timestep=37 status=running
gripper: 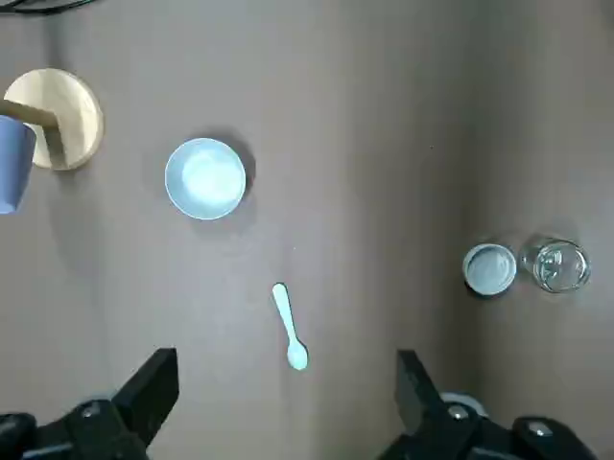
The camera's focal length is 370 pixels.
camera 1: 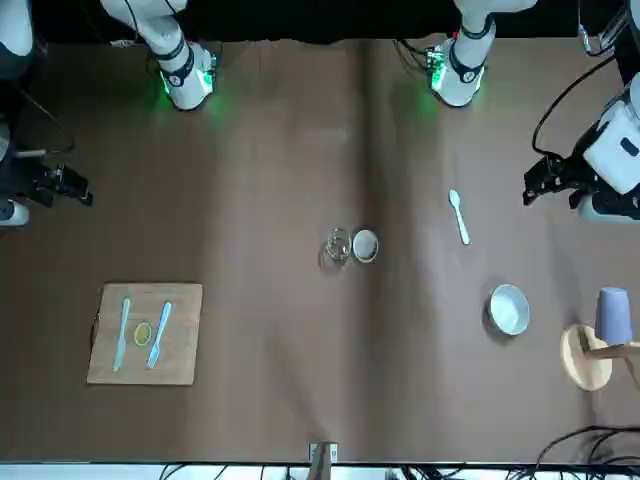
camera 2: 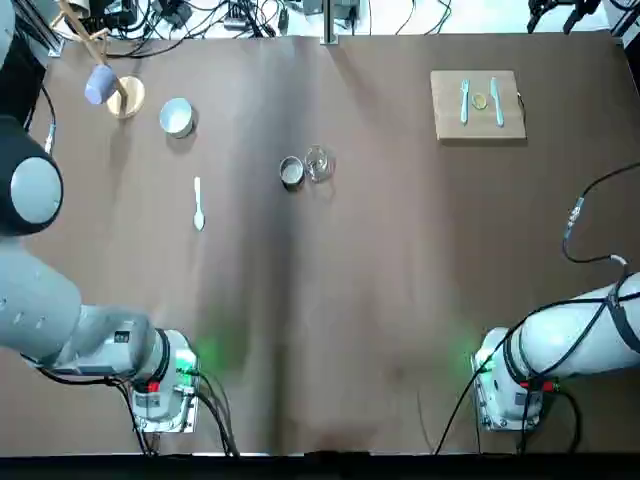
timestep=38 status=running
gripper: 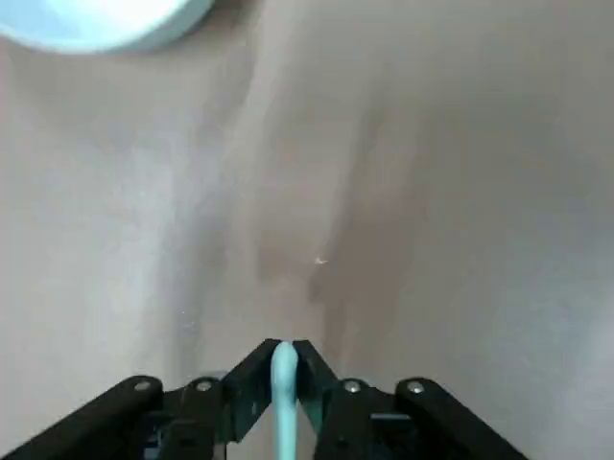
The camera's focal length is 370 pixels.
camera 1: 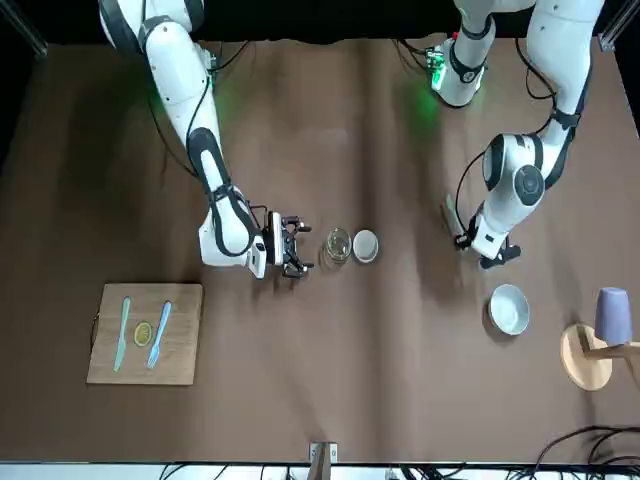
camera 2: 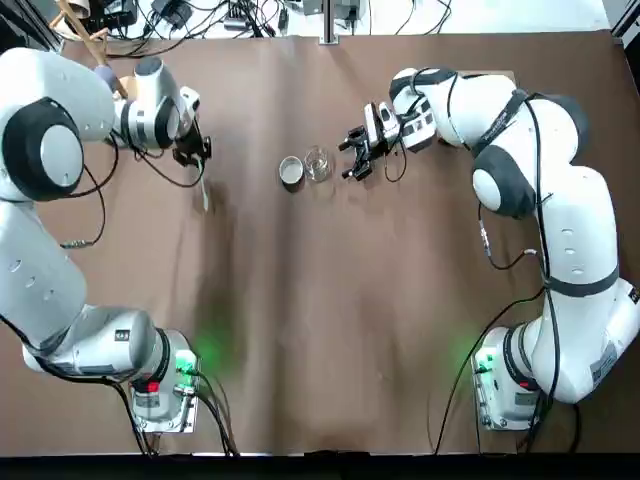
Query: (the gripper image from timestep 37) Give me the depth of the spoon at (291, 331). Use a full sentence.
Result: Seen from the camera, the spoon at (291, 331) lies at a depth of 62.7 cm.
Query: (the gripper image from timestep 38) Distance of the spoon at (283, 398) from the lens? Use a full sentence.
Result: The spoon at (283, 398) appears at a camera distance of 12.9 cm.
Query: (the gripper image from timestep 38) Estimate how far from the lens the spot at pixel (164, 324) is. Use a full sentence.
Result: From the lens, the spot at pixel (164, 324) is about 20.1 cm away.
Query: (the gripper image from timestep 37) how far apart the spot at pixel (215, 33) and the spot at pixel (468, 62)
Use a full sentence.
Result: Between the spot at pixel (215, 33) and the spot at pixel (468, 62), the distance is 39.0 cm.
